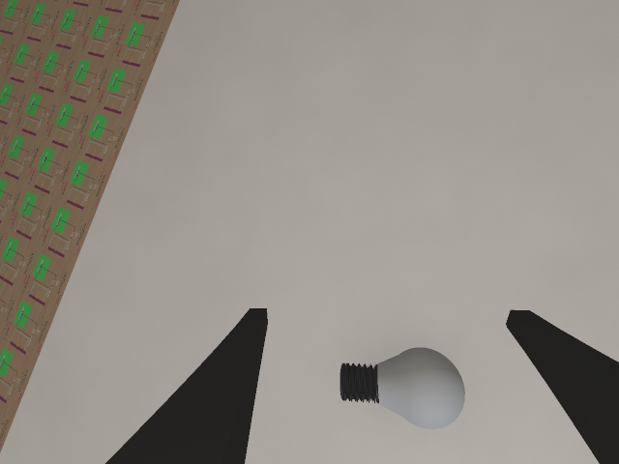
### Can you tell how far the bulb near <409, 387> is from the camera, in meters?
Its depth is about 0.125 m.

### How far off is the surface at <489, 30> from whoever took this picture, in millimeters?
163 mm or so.

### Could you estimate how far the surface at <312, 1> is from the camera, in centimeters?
Around 19.3 cm.

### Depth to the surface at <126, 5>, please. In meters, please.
Somewhere near 1.352 m.

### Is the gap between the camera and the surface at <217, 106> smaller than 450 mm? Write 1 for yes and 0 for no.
1

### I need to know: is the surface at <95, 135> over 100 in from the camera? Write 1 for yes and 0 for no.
0

